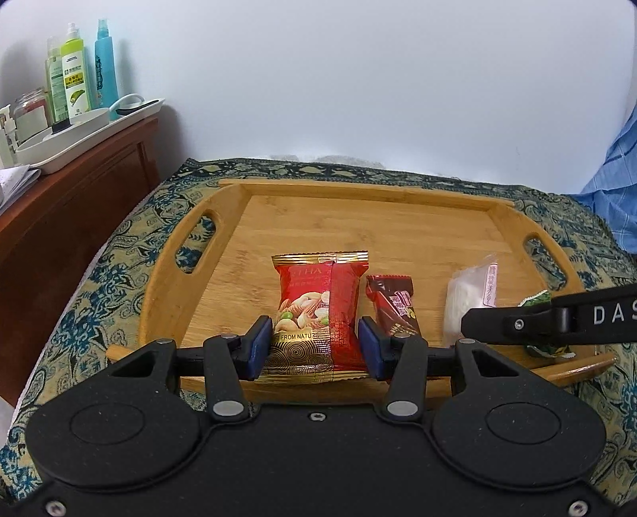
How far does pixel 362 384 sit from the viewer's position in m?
0.14

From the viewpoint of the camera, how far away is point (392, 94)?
44.4cm

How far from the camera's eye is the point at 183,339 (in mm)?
185

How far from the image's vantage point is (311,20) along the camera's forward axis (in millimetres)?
372

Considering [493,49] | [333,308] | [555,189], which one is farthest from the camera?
[555,189]

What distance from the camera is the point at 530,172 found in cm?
49.5

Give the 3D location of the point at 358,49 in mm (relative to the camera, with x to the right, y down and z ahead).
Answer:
(67, -328, 400)

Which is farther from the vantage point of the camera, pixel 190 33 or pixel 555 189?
pixel 555 189

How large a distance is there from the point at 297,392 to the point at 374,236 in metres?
0.18

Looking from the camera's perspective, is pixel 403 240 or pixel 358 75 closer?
pixel 403 240

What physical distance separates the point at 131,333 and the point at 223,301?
0.08m

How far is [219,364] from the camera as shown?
8.0cm

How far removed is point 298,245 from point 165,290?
126 millimetres

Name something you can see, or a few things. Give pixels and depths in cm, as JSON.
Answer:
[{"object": "dark brown candy bar", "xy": [391, 306], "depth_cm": 19.3}, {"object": "wooden cabinet", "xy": [68, 207], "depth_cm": 25.5}, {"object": "wooden tray", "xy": [358, 223], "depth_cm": 30.3}, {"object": "red nut packet", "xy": [319, 310], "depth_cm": 14.8}]

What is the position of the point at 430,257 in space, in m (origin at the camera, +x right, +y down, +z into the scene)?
(0.104, 0.006, 0.261)

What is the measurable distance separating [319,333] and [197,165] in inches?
17.83

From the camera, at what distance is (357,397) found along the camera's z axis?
138mm

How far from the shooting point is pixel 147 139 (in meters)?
0.41
